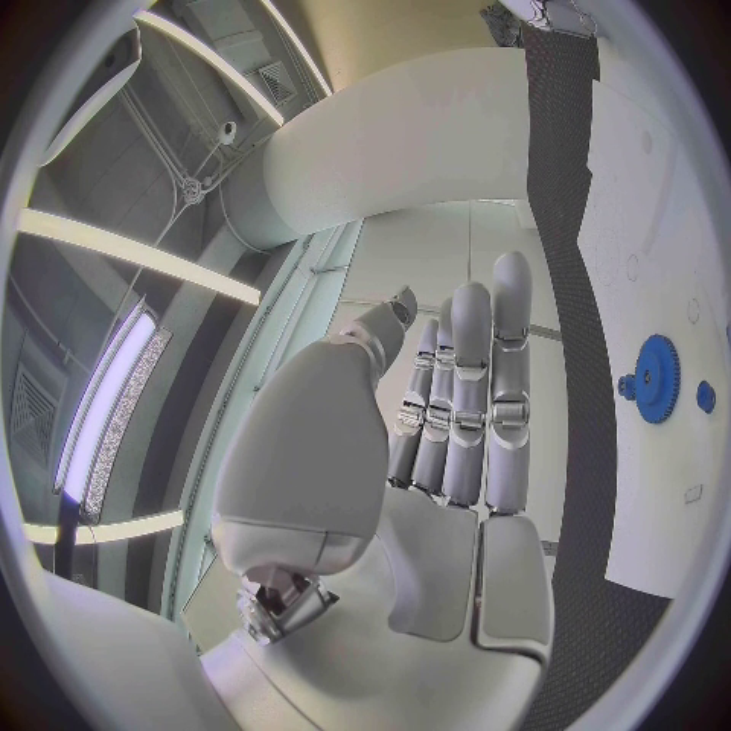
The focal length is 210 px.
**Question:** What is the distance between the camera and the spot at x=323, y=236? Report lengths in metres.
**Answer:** Somewhere near 2.10 metres.

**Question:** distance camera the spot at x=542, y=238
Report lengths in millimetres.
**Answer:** It's 402 millimetres away.

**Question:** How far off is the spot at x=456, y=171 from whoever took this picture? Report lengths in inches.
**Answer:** The spot at x=456, y=171 sits about 33 inches away.

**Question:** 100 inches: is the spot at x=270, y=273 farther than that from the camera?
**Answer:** No

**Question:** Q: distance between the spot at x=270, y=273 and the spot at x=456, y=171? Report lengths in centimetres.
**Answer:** Estimated: 169 centimetres.

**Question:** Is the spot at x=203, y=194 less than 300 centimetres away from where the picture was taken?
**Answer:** Yes

